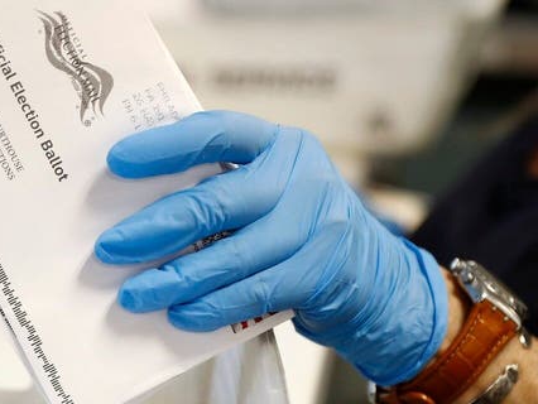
Give your best guess for how wide the blue latex glove is. Report lengths in m.
Answer: I'd say 0.086 meters.
Checking: how far is the blue latex glove from my camera right now? Report lengths in m.
Answer: About 0.527 meters.
